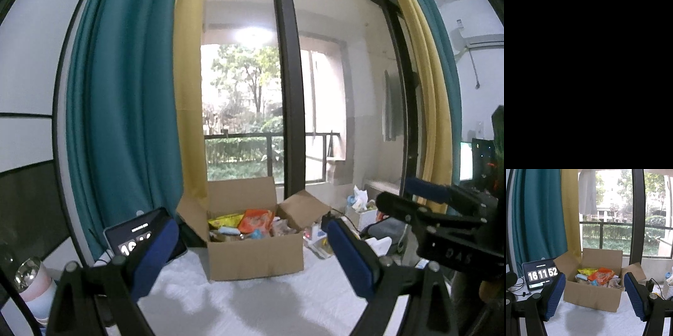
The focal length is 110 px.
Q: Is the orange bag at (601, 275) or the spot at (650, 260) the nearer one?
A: the orange bag at (601, 275)
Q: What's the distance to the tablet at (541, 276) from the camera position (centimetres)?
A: 63.7 centimeters
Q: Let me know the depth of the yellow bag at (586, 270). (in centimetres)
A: 67.0 centimeters
